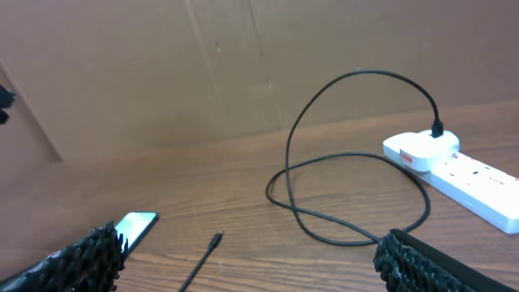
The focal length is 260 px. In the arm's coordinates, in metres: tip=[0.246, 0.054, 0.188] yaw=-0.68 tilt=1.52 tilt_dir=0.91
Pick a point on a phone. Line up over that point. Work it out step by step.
Phone: pixel (134, 226)
Where the gripper would land: below the image
Gap right in the image ≈ -0.277 m
Gap up in the image ≈ 0.267 m
Image right, in the arm's axes = (cos(yaw), sin(yaw)) = (cos(-0.68), sin(-0.68)) = (0.778, -0.629)
Image up, in the arm's axes = (-sin(yaw), cos(yaw)) = (0.629, 0.778)
Move = gap right × image right + gap up × image up = -0.277 × (0.778, -0.629) + 0.267 × (0.629, 0.778) = (-0.048, 0.382) m
Target = tip + move = (0.246, 0.054) + (-0.048, 0.382) = (0.198, 0.436) m
Distance to move = √((-0.048)² + 0.382²) = 0.385 m
Lined up already (within 0.02 m)? 0.385 ≥ 0.02, so no
